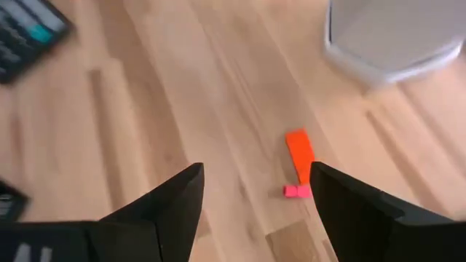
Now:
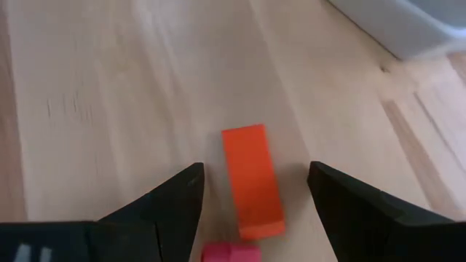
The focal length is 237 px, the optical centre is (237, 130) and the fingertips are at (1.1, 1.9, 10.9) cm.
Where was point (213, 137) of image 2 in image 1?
[280, 139]
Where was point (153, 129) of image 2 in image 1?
[250, 138]
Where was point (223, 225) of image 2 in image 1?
[290, 176]
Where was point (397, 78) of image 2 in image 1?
[371, 100]
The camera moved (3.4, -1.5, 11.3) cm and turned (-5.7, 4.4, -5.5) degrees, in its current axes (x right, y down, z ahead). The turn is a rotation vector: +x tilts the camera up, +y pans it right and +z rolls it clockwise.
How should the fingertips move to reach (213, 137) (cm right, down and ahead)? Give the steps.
Match in image 1: (280, 139)
Lens distortion: small
Corrected for the turn = (280, 139) rotated by (5.7, -4.4, 5.5) degrees = (262, 119)
Parallax in x = 262 - 213 = 49 px
Pixels from centre = 262 - 237 = 25 px
Depth = (focal length * move right - pixels from centre * move ahead) / parallax = (237 * 3.4 - 25 * 11.3) / 49 = (805.8 - 282.5) / 49 = 523.3 / 49 = 10.7 cm
Right of the camera = (x - centre x) * depth / focal length = (213 - 237) * 10.7 / 237 = -1.1 cm
Down from the camera = (y - centre y) * depth / focal length = (137 - 130) * 10.7 / 237 = 0.3 cm
From the fingertips = (right, down, depth) - fingertips = (-1.1, 0.3, 10.7) - (1.1, 1.9, 10.9) = (-2.2, -1.6, -0.2) cm
Would the fingertips close on that exact spot? maybe
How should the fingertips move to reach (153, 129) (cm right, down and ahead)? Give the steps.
Match in image 1: (250, 138)
Lens distortion: small
Corrected for the turn = (250, 138) rotated by (5.7, -4.4, 5.5) degrees = (232, 115)
Parallax in x = 232 - 153 = 79 px
Pixels from centre = 232 - 237 = -5 px
Depth = (focal length * move right - pixels from centre * move ahead) / parallax = (237 * 3.4 - (-5) * 11.3) / 79 = (805.8 - (-56.5)) / 79 = 862.3 / 79 = 10.9 cm
Right of the camera = (x - centre x) * depth / focal length = (153 - 237) * 10.9 / 237 = -3.9 cm
Down from the camera = (y - centre y) * depth / focal length = (129 - 130) * 10.9 / 237 = 0.0 cm
From the fingertips = (right, down, depth) - fingertips = (-3.9, 0.0, 10.9) - (1.1, 1.9, 10.9) = (-5.0, -1.9, 0.0) cm
Would the fingertips close on that exact spot? maybe
